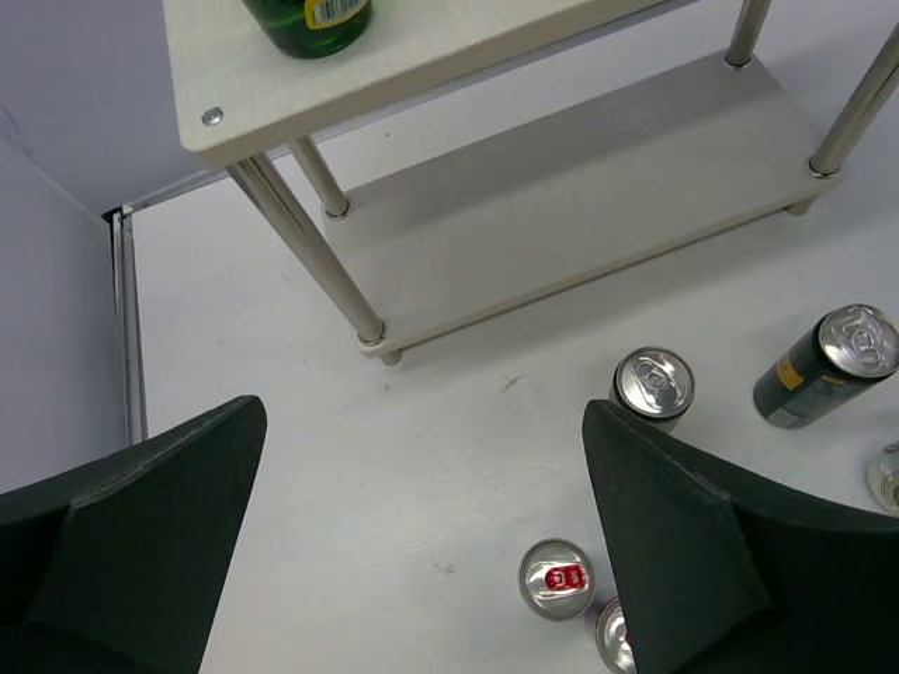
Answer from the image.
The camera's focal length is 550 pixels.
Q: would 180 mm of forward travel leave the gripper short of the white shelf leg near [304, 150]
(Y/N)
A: Y.
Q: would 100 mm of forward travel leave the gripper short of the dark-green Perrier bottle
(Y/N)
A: Y.
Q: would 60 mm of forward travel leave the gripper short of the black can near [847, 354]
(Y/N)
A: Y.
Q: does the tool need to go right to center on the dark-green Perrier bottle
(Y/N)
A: N.
